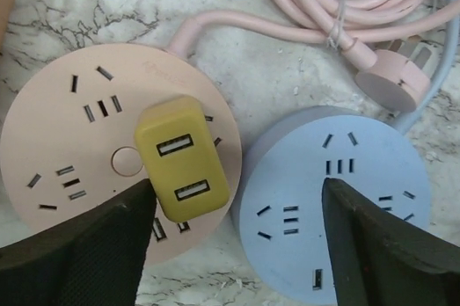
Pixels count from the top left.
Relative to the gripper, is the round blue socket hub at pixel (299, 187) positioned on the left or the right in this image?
Right
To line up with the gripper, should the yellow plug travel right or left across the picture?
Right
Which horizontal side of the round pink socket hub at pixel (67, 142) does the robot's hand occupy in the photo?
Right
